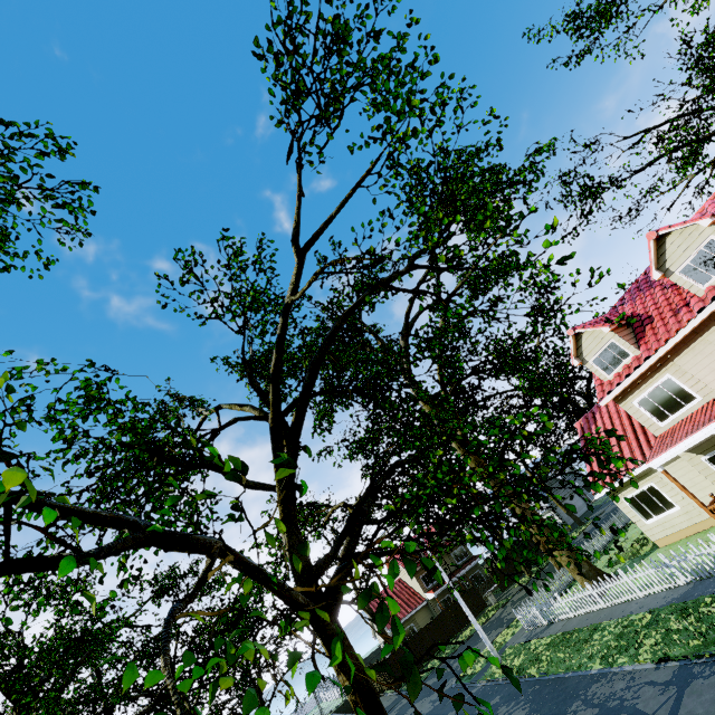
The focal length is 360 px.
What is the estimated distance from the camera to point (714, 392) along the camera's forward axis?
1352cm

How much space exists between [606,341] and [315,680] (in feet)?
61.6

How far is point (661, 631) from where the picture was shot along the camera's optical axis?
37.0ft

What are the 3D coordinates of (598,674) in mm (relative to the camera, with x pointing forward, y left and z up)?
(11922, -8029, -10562)

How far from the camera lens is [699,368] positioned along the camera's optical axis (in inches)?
539

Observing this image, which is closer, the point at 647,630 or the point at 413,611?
the point at 647,630

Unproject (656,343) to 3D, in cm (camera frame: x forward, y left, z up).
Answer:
(1437, -1201, 56)

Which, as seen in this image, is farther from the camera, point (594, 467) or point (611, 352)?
point (594, 467)

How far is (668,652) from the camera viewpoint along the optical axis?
33.4 feet

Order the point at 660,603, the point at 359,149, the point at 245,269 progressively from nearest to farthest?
the point at 359,149
the point at 245,269
the point at 660,603

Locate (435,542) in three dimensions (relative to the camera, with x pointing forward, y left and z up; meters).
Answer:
(4.55, -0.99, -2.35)

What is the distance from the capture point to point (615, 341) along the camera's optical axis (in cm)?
1590

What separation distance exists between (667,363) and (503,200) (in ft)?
36.1

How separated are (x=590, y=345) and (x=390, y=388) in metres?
13.5

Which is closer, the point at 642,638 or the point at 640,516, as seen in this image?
the point at 642,638

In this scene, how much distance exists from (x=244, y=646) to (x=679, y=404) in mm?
18777

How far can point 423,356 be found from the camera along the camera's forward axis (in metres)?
7.77

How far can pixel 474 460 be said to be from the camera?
877 inches

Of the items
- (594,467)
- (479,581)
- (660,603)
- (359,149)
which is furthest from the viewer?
(479,581)

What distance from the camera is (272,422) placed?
648 centimetres

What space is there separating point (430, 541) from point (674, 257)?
15484 mm

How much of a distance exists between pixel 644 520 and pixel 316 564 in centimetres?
1962

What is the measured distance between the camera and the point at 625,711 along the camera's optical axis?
31.0 feet
